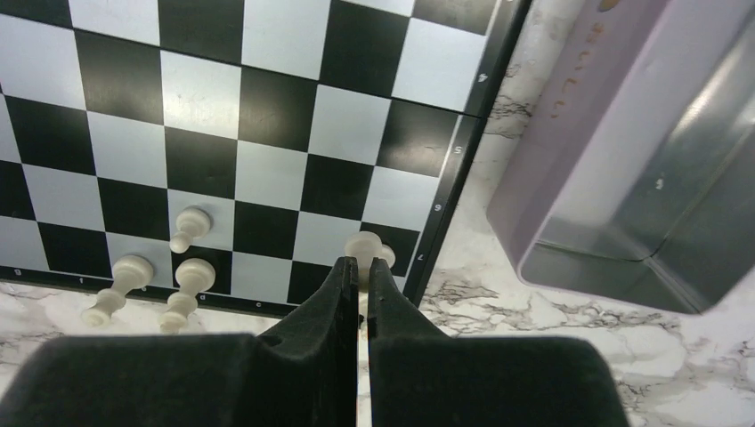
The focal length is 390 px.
- What is the Euclidean distance from the gripper fingertips to the lavender tin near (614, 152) in meters? Number only.
= 0.147
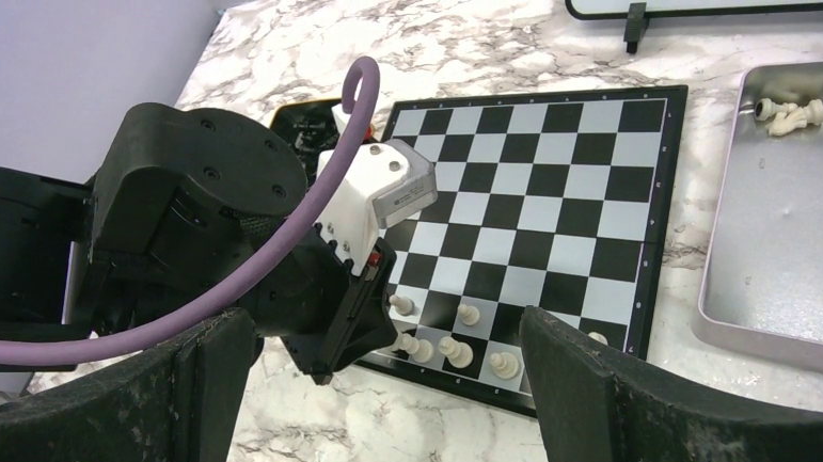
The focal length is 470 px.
- What is the Euclidean distance from the gripper fingertips to the tray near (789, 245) in meters? Number only.
= 0.310
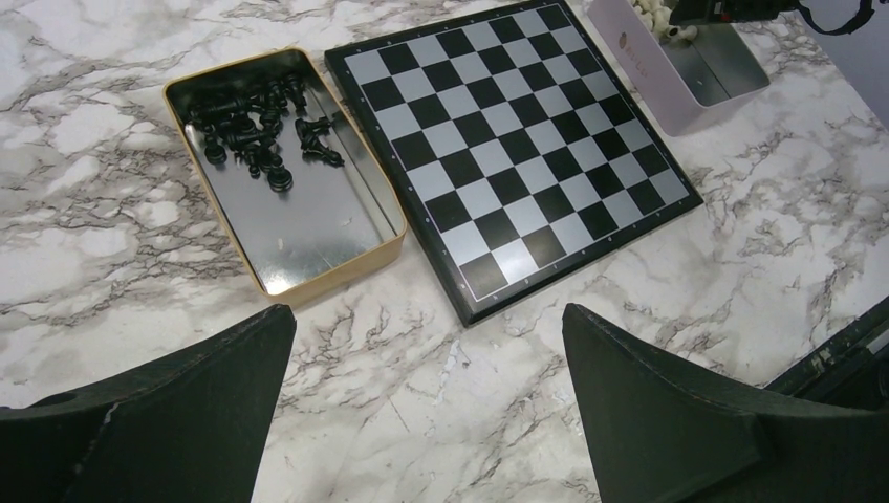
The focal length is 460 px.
- What is the Euclidean distance from the gripper fingertips to the gold-rimmed tray near (325, 284) in meters? Number only.
= 0.206
